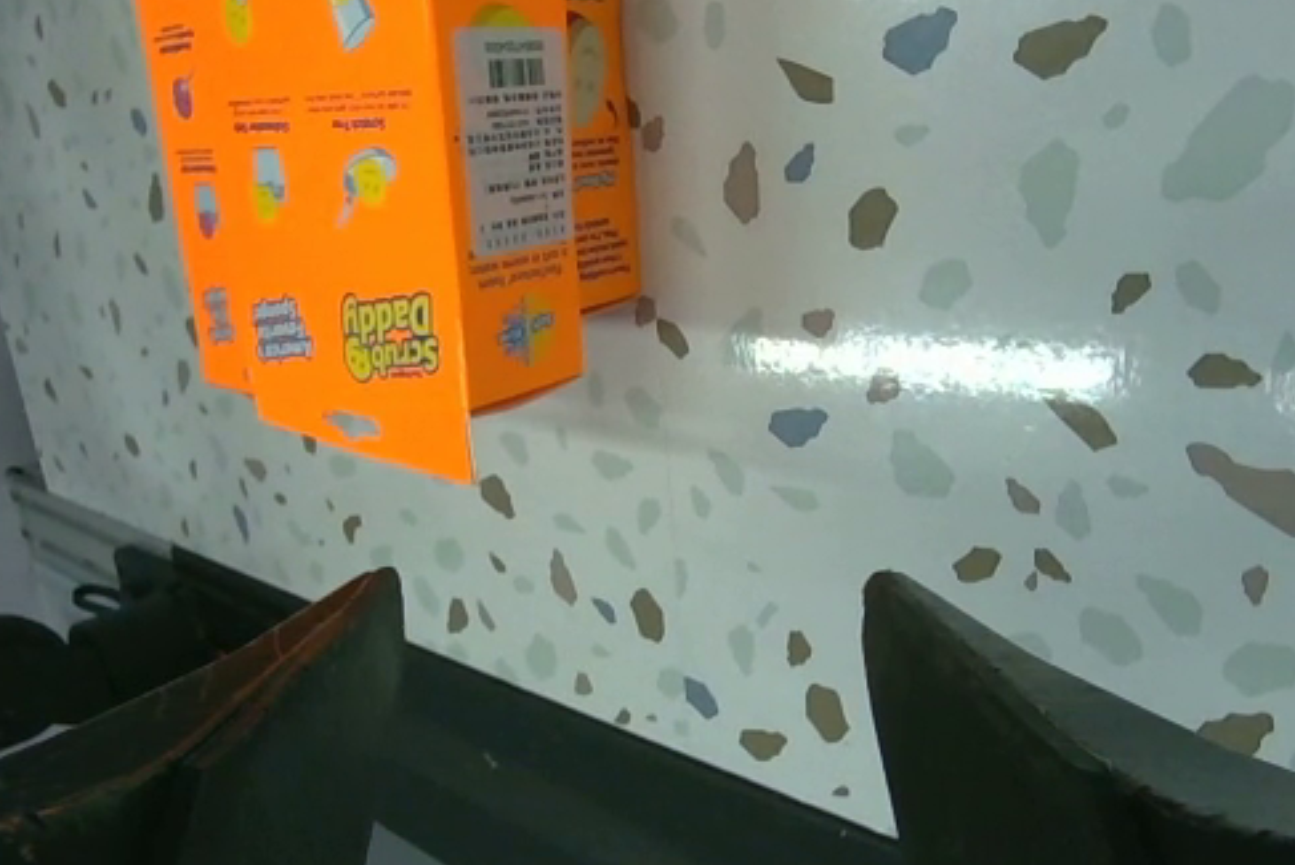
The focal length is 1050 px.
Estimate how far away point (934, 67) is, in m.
0.24
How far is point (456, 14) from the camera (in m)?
0.22
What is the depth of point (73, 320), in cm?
62.1
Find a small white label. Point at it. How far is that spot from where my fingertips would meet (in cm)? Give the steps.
Where the fingertips would meet: pixel (631, 595), depth ~ 14.9 cm
Small white label: pixel (509, 65), depth ~ 23.4 cm
Ahead = object depth - fingertip depth = 23.4 - 14.9 = 8.5 cm
Right of the fingertips ~ -2.8 cm
Down from the fingertips ~ -10.8 cm
Distance = sqrt(ahead**2 + right**2 + down**2) = sqrt(8.5**2 + (-2.8)**2 + (-10.8)**2) = 14.0 cm
